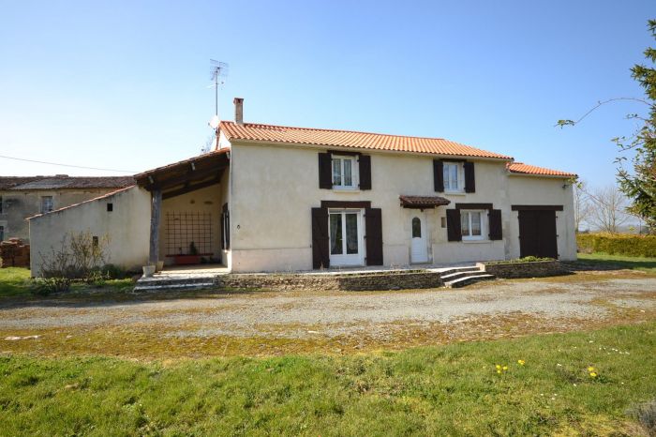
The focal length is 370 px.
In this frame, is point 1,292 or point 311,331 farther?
point 1,292

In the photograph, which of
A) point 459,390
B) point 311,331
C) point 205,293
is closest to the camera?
point 459,390

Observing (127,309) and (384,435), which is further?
(127,309)

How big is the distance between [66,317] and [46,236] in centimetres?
754

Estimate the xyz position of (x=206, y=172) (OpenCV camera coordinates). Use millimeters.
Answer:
(-4497, -1719, 13812)

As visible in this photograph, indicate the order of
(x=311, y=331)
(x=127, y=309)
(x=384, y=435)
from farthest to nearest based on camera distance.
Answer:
(x=127, y=309), (x=311, y=331), (x=384, y=435)

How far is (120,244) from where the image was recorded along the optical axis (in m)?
13.6

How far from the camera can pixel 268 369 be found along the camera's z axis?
4262 mm

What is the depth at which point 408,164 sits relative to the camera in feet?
51.8

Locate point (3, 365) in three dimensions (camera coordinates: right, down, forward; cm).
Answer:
(-373, 169, 429)

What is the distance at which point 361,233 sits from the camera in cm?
1481

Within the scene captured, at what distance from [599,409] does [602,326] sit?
358 cm

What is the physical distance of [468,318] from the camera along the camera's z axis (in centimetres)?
711

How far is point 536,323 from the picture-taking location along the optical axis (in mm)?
6711

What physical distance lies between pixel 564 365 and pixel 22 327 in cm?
821

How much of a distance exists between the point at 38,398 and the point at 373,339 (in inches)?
160

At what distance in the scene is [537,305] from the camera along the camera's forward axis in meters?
8.34

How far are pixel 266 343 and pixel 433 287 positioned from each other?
25.0 ft

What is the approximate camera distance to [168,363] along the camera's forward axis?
14.7 feet

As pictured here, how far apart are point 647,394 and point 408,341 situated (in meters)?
2.72

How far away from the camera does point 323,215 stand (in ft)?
46.3

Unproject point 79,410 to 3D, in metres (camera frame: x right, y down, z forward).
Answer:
(-2.27, 1.75, 3.40)

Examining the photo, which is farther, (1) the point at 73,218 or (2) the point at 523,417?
(1) the point at 73,218
